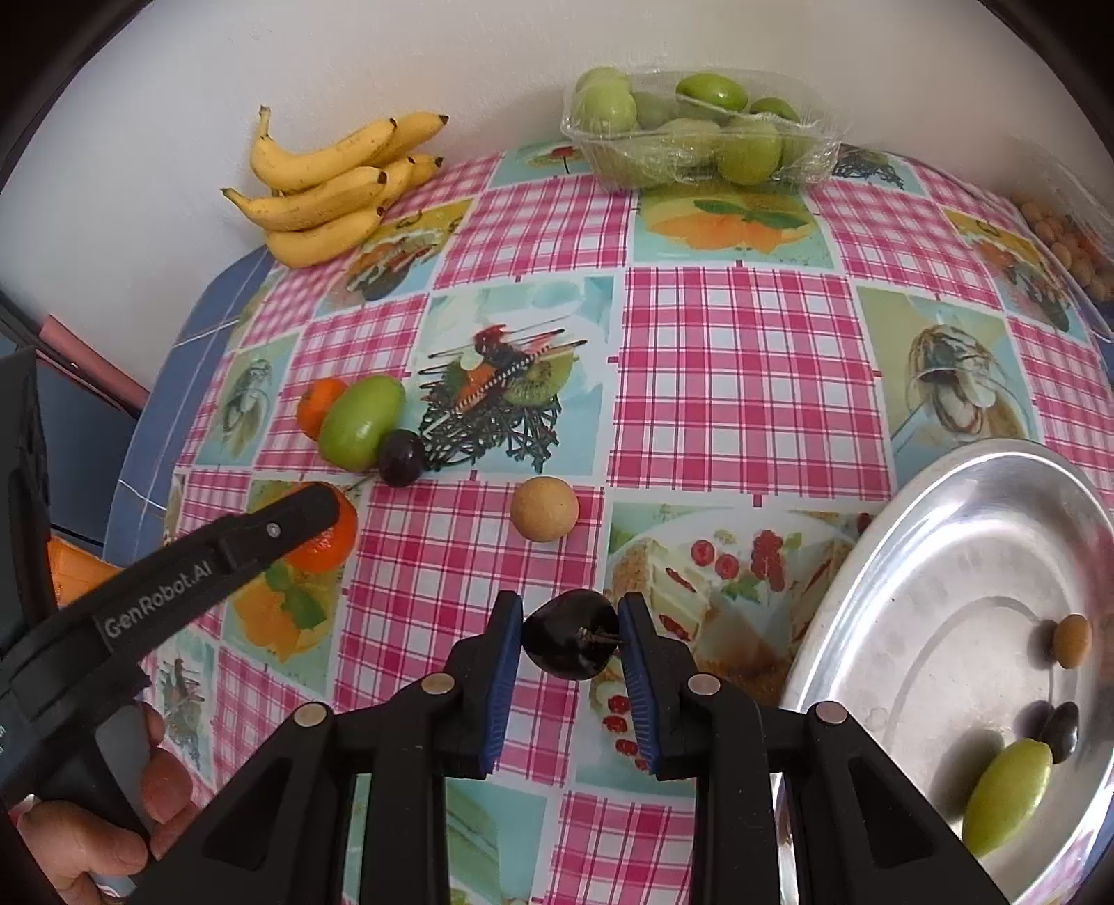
### Between the green fruit at (369, 410) and the dark cherry at (570, 636), what's the distance (millimeters)? Digits only.
151

### How wide should I open the fingers to get around the tan round fruit at (543, 504) (millimeters)? Digits only.
26

### Seen from the camera, which is farther off, the silver tray at (911, 680) or the green fruit at (369, 410)?
green fruit

